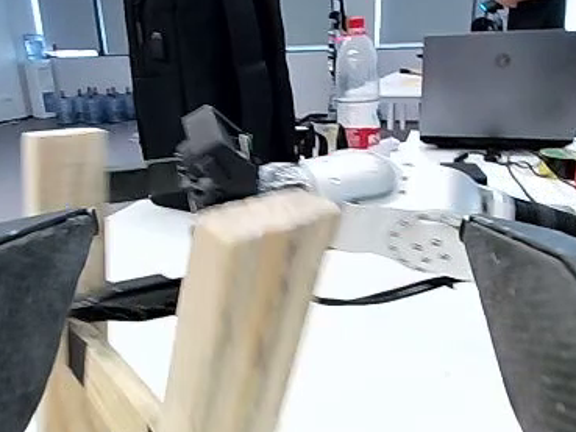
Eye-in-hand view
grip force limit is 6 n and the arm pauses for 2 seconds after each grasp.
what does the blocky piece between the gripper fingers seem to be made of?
light-coloured wood
Which sits closer to the camera, the spot at pixel (520,301) or the spot at pixel (356,109), in this frame? Answer in JSON.
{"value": "spot at pixel (520,301)"}
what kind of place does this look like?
an office or lab
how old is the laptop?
can't tell from the photo
Which is the more distant of the spot at pixel (352,164) and the bottle at (356,83)? Answer in JSON.
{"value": "bottle at (356,83)"}
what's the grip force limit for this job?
the grip force limit is 6 n.
